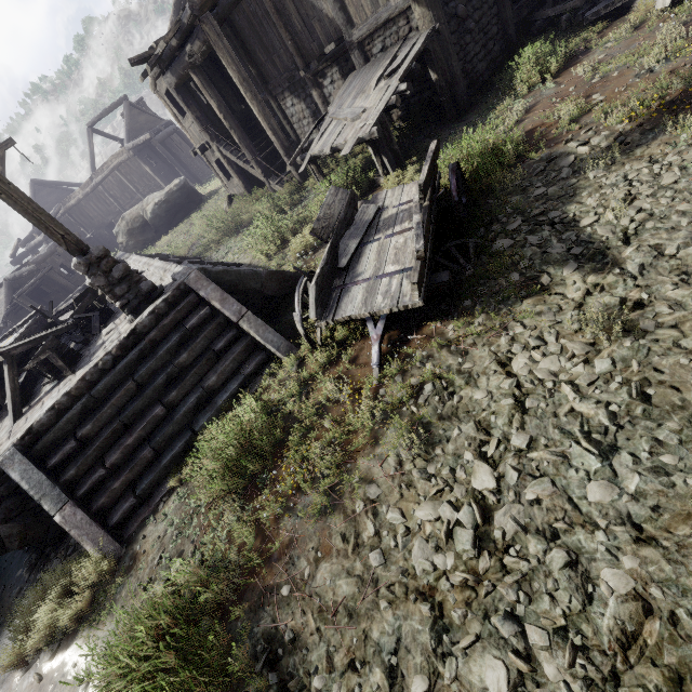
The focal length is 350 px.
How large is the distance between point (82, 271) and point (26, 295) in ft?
69.7

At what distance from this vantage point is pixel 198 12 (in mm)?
9125

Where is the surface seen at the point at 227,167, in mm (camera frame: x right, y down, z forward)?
(-5069, -7661, 14812)

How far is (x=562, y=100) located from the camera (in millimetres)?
6125

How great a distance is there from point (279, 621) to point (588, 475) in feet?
9.22

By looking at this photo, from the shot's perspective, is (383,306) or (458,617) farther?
(383,306)

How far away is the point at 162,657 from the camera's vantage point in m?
3.14

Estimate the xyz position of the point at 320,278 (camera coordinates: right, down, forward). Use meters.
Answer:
(-0.36, -0.96, 4.91)

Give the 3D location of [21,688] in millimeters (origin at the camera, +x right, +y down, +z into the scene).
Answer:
(-3870, 4076, 4121)

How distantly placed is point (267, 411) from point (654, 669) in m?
4.26

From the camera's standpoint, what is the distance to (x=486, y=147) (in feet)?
18.8

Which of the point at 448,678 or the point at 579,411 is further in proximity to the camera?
the point at 579,411

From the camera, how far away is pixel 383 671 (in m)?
2.44

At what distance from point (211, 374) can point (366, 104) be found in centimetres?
713

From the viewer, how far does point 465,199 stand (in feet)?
17.1

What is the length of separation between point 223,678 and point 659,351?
14.9 ft

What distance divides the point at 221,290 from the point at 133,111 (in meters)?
34.5

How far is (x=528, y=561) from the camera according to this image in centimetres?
237

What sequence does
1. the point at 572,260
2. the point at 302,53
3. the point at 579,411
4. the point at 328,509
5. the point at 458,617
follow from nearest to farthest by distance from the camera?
1. the point at 458,617
2. the point at 579,411
3. the point at 328,509
4. the point at 572,260
5. the point at 302,53

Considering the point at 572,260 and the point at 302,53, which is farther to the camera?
the point at 302,53

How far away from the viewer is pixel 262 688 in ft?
8.95

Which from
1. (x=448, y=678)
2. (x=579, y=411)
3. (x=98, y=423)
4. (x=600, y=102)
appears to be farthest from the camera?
(x=600, y=102)

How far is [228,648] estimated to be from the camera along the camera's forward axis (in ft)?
10.0
